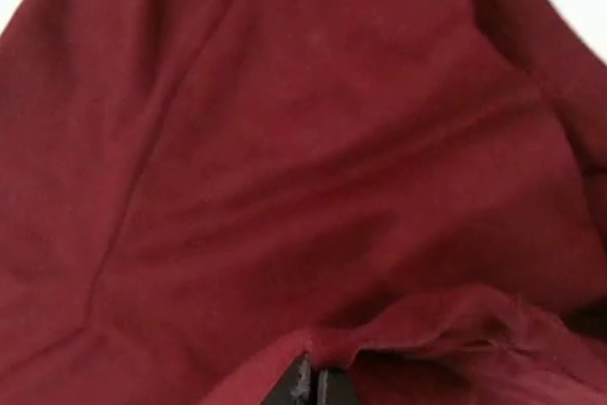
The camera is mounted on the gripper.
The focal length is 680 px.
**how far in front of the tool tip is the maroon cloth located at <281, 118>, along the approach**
122 mm or so.

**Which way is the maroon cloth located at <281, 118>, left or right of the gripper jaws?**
The answer is left.

